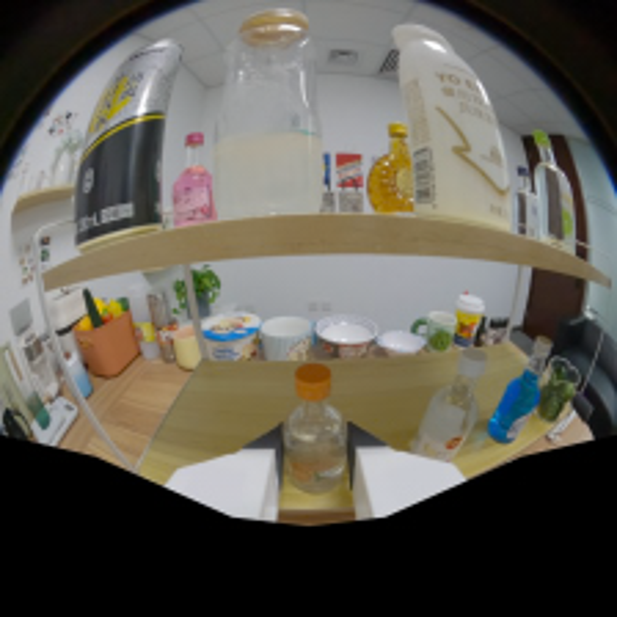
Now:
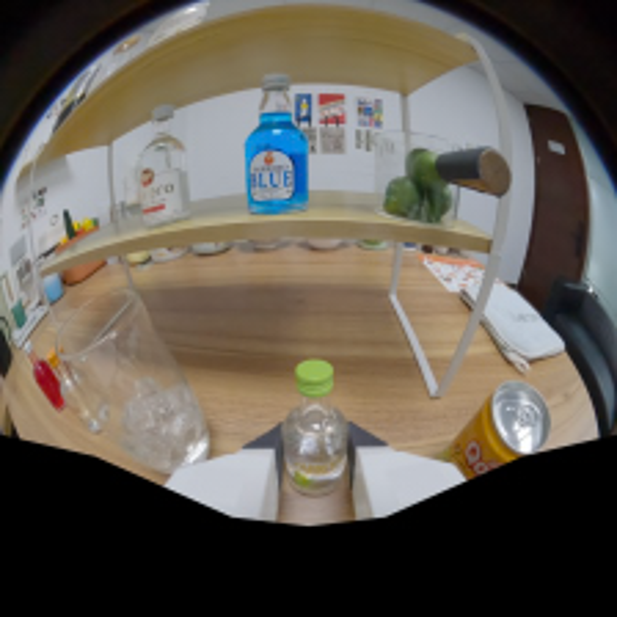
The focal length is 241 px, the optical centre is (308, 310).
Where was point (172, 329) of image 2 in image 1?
hidden
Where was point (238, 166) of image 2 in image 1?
hidden
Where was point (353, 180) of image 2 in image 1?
hidden
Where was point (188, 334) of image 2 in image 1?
hidden
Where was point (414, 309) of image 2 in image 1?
hidden
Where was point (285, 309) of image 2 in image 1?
hidden
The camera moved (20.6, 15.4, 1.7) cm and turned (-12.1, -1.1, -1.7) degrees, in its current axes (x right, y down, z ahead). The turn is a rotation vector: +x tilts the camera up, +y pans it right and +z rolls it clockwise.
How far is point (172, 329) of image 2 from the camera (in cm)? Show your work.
Same point in image 1: hidden, so can't triangulate
Estimated depth ≈ 30.0 cm
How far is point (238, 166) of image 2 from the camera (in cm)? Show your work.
Same point in image 1: hidden, so can't triangulate
Estimated depth ≈ 162.1 cm
